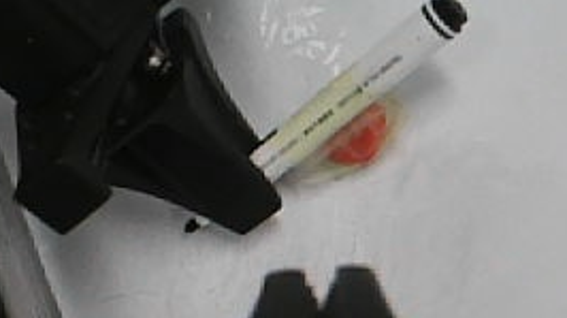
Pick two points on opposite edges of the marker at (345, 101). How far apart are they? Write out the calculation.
Physical size ~ 9.5 cm
Edges: (264, 171), (461, 2)
Size in the image = sqrt((461 - 264)**2 + (171 - 2)**2) = 260 px
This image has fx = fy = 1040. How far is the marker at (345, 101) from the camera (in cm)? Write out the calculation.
Distance from the camera = focal length * physical size / size in the image = 1040 * 9.5 / 260 = 38.0 cm
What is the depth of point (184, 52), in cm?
36.6
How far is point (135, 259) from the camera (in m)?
0.40
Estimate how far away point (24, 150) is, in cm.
35.4
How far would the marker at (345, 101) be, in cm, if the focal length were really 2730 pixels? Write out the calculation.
Distance from the camera = focal length * physical size / size in the image = 2730 * 9.5 / 260 = 99.8 cm
